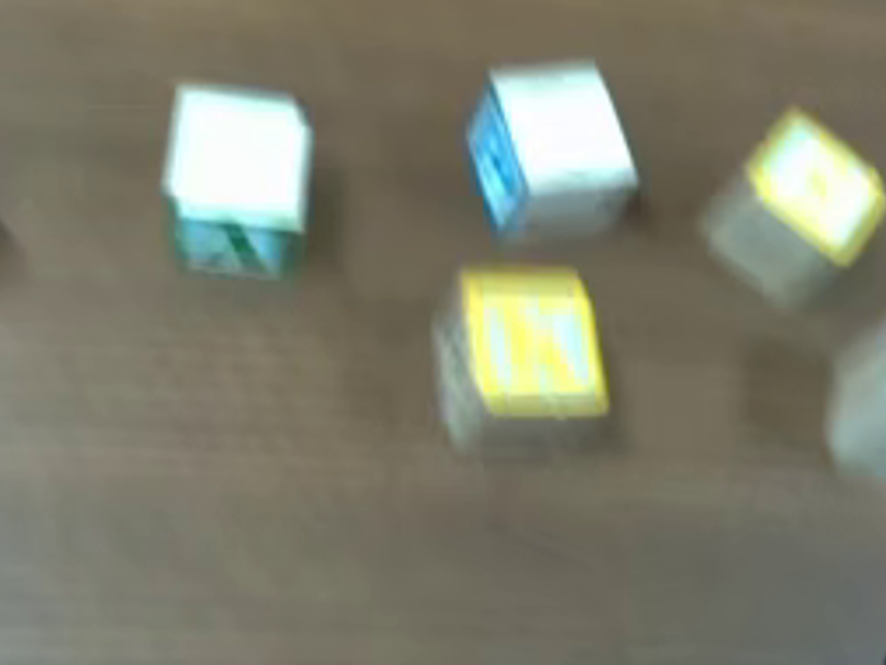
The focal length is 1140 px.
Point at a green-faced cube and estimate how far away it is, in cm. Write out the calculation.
Location: (236, 180)
Opposite edges: (229, 274), (244, 89)
Size in pixels = sqrt((244 - 229)^2 + (274 - 89)^2) = 186 px
True size: about 4.6 cm
Distance from the camera = focal length * true size / size in pixels = 1140 * 4.6 / 186 = 28.2 cm
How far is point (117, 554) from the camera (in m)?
0.253
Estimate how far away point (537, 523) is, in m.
0.273
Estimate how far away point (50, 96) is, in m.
0.303
